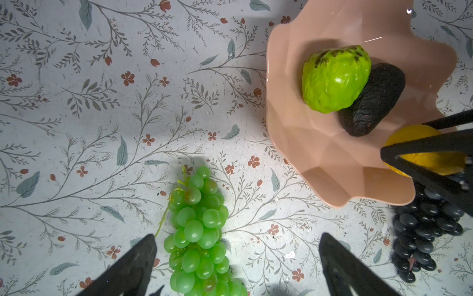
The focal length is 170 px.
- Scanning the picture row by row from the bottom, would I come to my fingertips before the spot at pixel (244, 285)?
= no
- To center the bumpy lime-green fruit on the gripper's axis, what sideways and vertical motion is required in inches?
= right: 4.2; up: 3.0
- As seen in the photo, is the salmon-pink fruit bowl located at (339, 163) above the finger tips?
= yes
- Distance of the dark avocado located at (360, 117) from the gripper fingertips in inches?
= 8.4
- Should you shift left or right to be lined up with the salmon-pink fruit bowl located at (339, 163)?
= right
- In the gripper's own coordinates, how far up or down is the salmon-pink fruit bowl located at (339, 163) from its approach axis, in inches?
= down: 1.3
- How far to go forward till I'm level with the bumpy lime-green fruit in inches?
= 5.1
